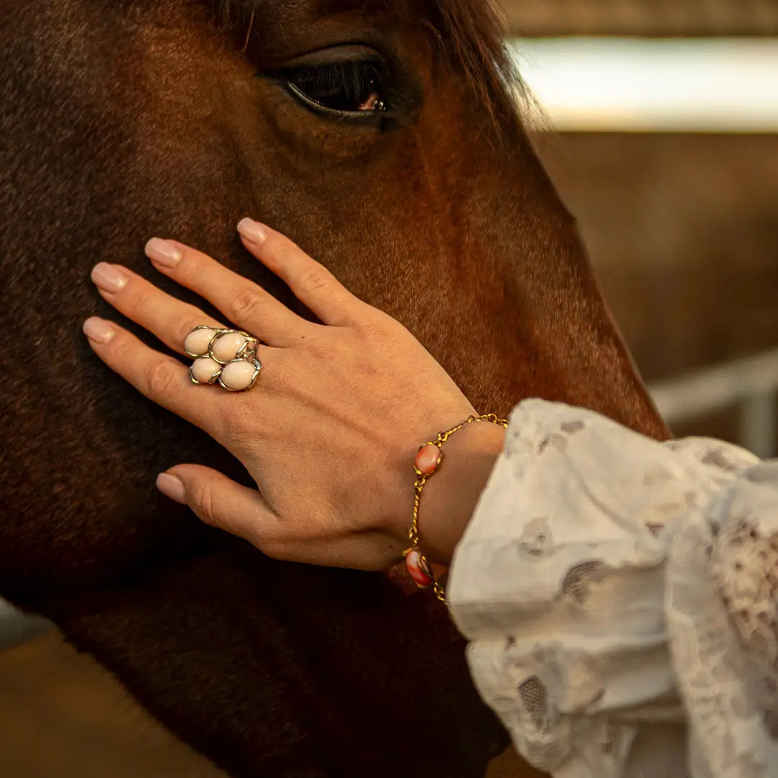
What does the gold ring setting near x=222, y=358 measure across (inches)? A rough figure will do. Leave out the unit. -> 1
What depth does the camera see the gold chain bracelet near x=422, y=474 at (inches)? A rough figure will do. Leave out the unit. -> 23
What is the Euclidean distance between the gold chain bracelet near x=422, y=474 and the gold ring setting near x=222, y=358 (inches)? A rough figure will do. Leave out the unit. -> 4
